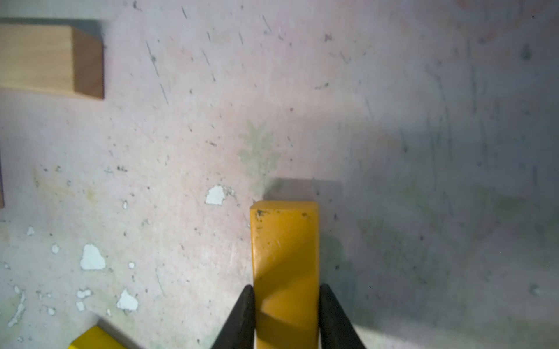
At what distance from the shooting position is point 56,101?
0.399ft

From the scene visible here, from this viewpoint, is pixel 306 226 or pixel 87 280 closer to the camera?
pixel 306 226

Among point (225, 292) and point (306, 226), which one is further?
point (225, 292)

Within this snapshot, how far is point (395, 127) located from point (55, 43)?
0.168m

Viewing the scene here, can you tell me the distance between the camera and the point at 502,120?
0.077 metres

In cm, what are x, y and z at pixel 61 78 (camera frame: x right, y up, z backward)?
(-11.2, 4.8, -10.0)

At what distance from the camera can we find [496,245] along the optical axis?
3.25 inches

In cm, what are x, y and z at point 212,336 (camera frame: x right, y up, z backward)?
(-4.1, -8.7, -11.7)

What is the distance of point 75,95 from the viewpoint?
104 millimetres

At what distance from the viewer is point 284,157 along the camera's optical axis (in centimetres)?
9.6

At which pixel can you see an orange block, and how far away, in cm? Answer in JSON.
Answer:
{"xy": [285, 247], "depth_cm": 8.1}

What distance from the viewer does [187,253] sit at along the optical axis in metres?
0.114

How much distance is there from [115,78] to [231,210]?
96mm

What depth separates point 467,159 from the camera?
8.1 centimetres

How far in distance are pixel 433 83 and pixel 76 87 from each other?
16.8 centimetres

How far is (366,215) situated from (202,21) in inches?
4.68

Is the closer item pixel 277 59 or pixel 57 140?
pixel 277 59

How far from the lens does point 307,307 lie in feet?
0.271
